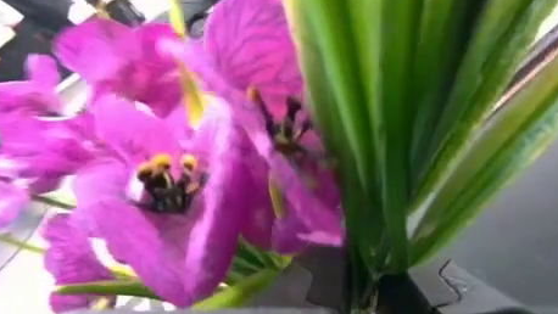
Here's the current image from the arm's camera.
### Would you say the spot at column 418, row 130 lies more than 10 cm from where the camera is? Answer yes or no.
No

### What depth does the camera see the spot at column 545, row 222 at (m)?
Roughly 0.321 m from the viewpoint.

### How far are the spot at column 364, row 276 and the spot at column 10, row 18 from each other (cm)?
Estimated: 508.8 cm.

